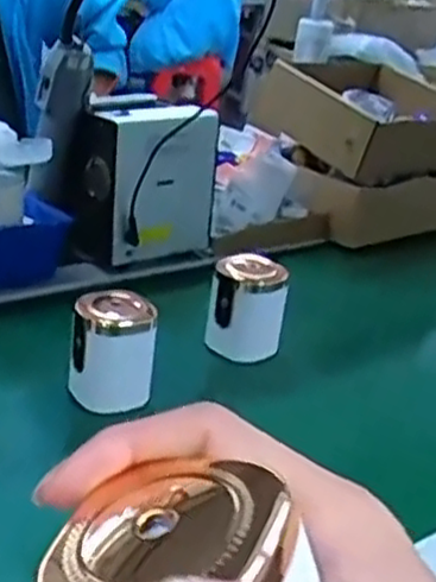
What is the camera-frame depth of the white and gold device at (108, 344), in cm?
59.6
